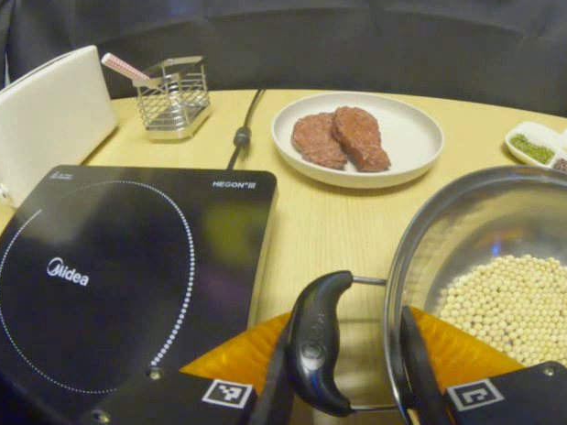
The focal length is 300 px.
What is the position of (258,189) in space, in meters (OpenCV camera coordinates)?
(-0.020, -0.021, 0.233)

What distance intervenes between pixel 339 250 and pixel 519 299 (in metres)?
0.160

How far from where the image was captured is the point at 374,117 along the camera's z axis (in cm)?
36.6

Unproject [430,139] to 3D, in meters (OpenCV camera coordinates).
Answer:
(0.183, -0.104, 0.326)

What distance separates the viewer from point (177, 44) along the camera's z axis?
0.482 meters

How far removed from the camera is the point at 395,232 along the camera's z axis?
25.6 centimetres

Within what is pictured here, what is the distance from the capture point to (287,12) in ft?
1.396

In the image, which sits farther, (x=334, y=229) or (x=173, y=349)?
(x=334, y=229)

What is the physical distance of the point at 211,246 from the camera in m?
0.193

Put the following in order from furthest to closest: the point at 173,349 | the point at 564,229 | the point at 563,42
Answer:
1. the point at 563,42
2. the point at 564,229
3. the point at 173,349

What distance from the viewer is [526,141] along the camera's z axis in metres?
0.316

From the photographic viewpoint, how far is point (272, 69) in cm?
52.4

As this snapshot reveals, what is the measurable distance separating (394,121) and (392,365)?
0.377 metres

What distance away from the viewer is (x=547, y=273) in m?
0.170

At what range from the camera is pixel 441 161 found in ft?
1.063

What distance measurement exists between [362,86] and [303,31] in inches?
6.96

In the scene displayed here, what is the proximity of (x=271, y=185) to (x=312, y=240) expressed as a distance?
0.068m

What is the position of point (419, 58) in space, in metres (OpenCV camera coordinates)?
(0.253, -0.344, 0.453)

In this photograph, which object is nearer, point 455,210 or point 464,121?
point 455,210

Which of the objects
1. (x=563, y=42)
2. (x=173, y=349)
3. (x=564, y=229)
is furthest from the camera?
(x=563, y=42)

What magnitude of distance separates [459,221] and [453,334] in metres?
0.104

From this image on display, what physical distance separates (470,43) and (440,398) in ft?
2.093

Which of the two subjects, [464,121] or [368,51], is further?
[368,51]
